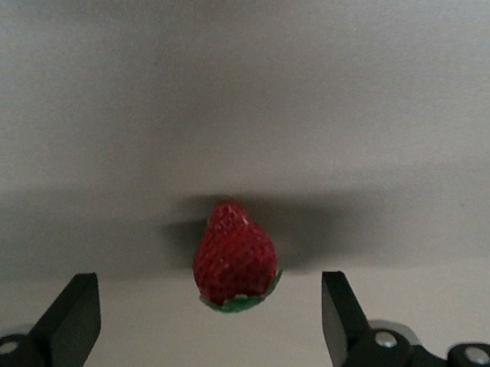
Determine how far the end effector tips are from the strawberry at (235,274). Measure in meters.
0.019 meters.

